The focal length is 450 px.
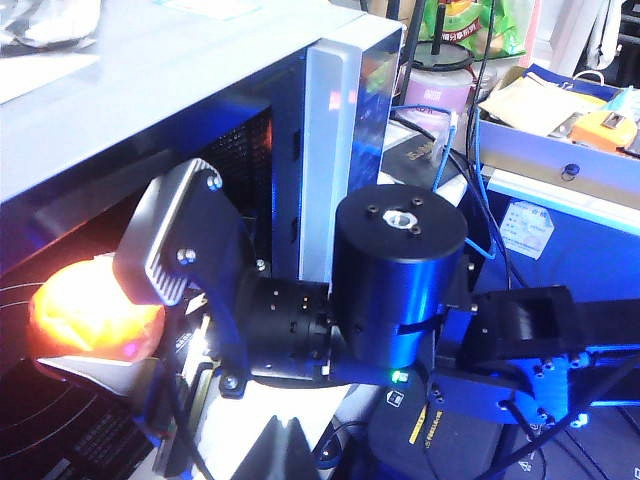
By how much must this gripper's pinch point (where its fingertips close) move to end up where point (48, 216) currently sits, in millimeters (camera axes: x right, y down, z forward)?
(-84, -46, 56)

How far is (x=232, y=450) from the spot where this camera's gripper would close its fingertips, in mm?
272

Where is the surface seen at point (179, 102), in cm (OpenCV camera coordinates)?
(-6.3, -5.8, 19.2)

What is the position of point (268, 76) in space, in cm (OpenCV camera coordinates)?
(-3.1, -8.5, 23.4)

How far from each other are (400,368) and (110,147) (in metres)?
0.168

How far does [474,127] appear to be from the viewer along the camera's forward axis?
26.38 inches

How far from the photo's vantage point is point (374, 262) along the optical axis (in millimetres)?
189

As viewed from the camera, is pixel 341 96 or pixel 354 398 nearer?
pixel 341 96

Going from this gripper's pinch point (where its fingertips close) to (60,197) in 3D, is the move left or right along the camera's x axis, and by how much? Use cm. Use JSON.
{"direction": "left", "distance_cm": 8.0}

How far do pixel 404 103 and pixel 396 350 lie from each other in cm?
62.1

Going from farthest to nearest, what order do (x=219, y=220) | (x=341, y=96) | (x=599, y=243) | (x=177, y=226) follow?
(x=599, y=243), (x=341, y=96), (x=219, y=220), (x=177, y=226)

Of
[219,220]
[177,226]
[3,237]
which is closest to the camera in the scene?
[3,237]

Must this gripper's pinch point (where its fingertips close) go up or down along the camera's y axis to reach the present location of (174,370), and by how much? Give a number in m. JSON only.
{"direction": "down", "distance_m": 0.026}

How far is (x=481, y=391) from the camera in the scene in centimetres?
22.4

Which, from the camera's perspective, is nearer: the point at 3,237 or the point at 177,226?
the point at 3,237

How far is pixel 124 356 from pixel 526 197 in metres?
0.599

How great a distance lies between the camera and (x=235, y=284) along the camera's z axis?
9.08 inches

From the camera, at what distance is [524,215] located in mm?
685

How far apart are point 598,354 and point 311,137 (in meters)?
0.198

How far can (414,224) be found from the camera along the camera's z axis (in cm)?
20.2

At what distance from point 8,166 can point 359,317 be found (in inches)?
5.86

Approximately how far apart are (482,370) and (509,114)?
1.820 feet

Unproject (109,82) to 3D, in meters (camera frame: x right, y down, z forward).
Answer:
(-0.096, -0.070, 0.201)

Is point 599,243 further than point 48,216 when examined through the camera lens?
Yes

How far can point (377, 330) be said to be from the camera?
0.700ft

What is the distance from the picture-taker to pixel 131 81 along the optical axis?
7.99 inches

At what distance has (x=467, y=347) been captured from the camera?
0.236 m
